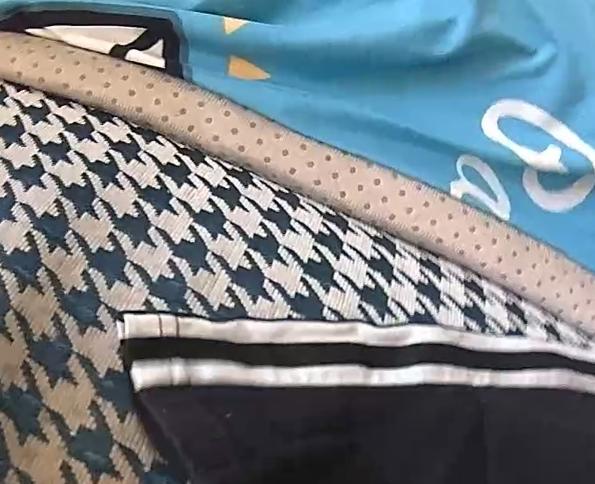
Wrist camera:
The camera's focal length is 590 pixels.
**Question:** Compared with the spot at pixel (402, 313), is the spot at pixel (381, 190) closer to the camera?
**Answer:** no

**Question:** Quick check: how far is the spot at pixel (156, 278) from the spot at pixel (19, 224)? Roughly is fine. Tell me briefly.
**Answer:** ~2 inches

**Question:** what depth is the spot at pixel (19, 224) at
Roughly is fine. Tell me briefly.
**Answer:** The spot at pixel (19, 224) sits about 8 inches away.

**Question:** For this image, determine the depth of the spot at pixel (156, 278). Roughly is fine. Tell me briefly.
**Answer:** About 8 inches from the camera.

**Question:** Does the spot at pixel (564, 86) sit beyond the 6 inches mark from the camera?
**Answer:** yes

